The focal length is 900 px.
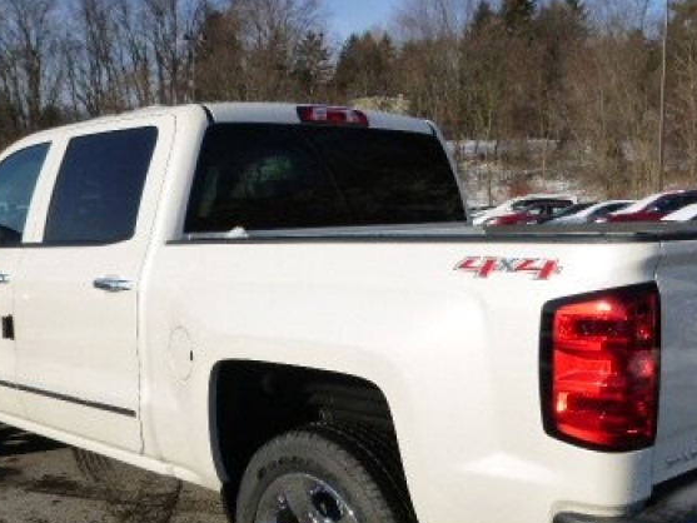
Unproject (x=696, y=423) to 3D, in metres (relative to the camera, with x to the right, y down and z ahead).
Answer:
(0.97, 0.45, 2.45)

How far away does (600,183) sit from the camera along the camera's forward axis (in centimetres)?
4994

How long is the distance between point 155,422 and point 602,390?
192cm

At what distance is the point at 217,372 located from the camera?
3.24 m

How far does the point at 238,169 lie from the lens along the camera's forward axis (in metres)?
3.84

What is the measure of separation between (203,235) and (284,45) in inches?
2285

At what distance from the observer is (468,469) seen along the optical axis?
95.9 inches

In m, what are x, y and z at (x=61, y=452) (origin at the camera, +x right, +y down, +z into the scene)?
(-1.83, 1.22, 5.71)

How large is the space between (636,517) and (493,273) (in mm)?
724

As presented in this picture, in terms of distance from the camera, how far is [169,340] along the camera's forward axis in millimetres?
3394

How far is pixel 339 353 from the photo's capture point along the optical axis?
9.00 ft

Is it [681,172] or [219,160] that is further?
[681,172]

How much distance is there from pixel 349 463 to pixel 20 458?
3.56m

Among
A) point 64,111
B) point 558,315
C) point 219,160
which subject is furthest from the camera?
point 64,111

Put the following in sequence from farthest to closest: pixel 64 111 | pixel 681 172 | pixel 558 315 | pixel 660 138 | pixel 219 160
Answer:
pixel 64 111, pixel 681 172, pixel 660 138, pixel 219 160, pixel 558 315

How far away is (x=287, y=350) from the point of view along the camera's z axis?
9.58 ft

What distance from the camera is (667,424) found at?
7.67ft

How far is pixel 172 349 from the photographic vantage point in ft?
11.1

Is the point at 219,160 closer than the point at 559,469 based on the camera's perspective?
No

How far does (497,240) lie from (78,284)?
2.08 metres

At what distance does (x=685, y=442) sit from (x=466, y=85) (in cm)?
6475

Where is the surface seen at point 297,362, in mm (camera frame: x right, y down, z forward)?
(-165, 325, 2883)
